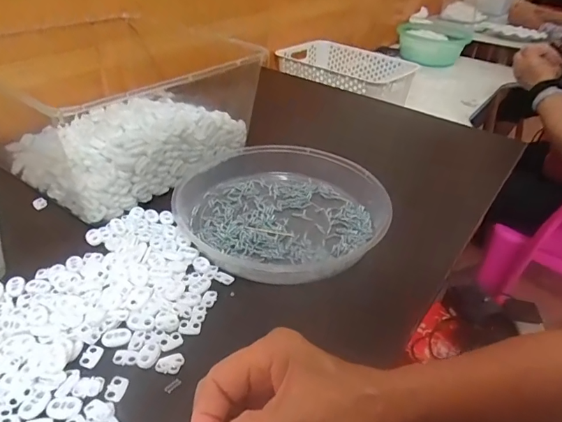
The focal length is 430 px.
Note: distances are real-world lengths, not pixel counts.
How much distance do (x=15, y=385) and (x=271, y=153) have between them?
15.06 inches

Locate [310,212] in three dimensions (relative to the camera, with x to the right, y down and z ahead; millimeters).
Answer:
(35, 1, 509)

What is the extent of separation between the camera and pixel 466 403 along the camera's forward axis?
0.866ft

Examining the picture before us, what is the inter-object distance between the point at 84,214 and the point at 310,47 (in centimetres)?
87.9

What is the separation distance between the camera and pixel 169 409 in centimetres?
30.3

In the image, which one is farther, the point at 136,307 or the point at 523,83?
the point at 523,83

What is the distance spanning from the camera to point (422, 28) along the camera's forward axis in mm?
1545

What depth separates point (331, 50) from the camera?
3.850 feet

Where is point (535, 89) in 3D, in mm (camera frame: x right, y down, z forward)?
(606, -288, 1019)

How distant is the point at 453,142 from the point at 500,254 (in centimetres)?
43.9

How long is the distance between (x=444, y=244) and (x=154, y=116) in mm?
669

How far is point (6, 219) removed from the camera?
1.568 feet

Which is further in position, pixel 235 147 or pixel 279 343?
pixel 235 147

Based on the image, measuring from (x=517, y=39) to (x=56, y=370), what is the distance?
1777 millimetres

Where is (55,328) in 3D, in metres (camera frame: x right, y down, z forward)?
(-0.178, 0.093, 0.338)

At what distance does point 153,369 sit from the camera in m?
0.327

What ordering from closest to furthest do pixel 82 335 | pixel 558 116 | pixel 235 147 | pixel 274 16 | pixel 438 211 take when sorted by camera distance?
pixel 82 335 < pixel 235 147 < pixel 438 211 < pixel 558 116 < pixel 274 16

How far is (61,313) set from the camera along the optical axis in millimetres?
350

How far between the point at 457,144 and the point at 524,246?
420mm

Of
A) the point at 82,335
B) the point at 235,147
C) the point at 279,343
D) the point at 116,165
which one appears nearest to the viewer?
the point at 279,343

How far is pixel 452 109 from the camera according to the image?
3.761 ft

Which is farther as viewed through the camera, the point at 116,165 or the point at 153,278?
the point at 116,165

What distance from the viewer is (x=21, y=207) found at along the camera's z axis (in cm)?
48.9
